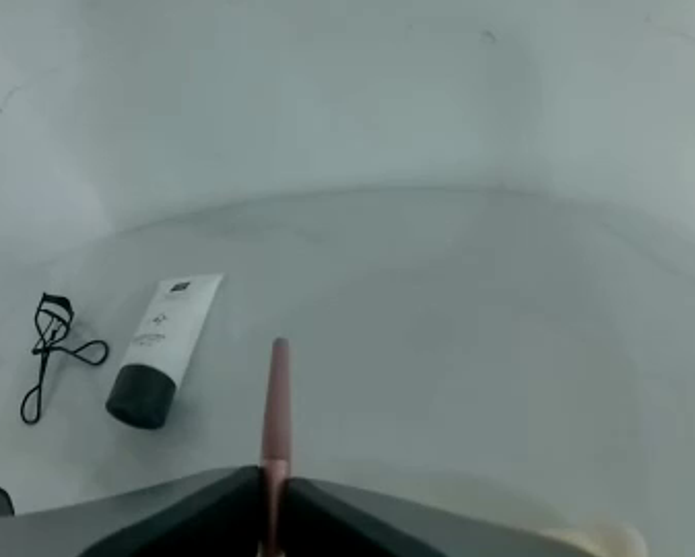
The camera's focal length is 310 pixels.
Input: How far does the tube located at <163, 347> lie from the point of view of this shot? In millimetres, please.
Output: 144
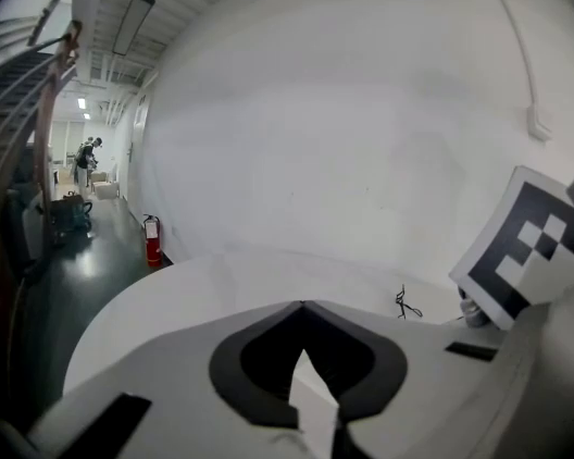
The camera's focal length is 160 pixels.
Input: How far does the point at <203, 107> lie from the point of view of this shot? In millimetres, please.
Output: 737
